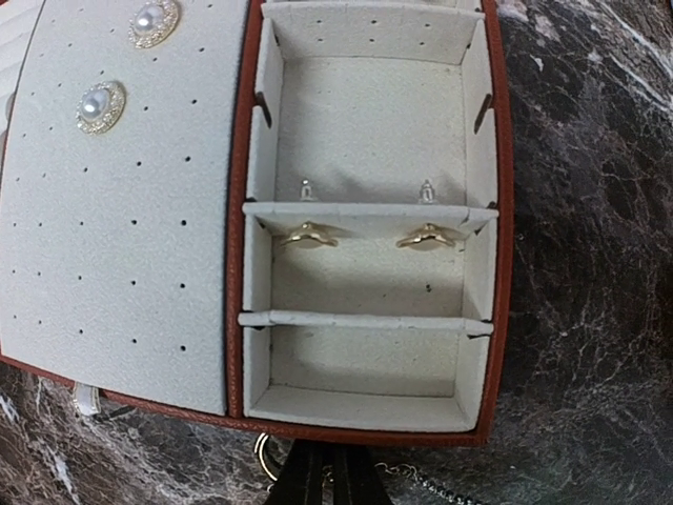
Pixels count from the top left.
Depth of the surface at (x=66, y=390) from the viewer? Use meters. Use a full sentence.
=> In this image, the depth of the surface at (x=66, y=390) is roughly 0.108 meters.
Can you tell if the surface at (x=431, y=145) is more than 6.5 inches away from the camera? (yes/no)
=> No
